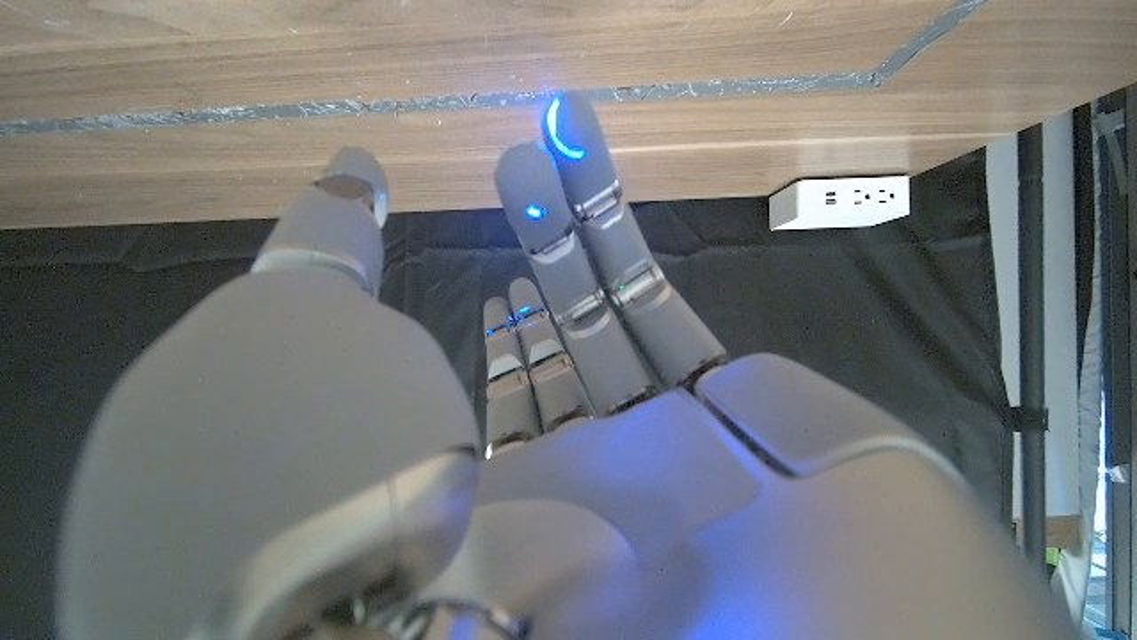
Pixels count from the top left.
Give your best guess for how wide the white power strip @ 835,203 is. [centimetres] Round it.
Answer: 6 centimetres
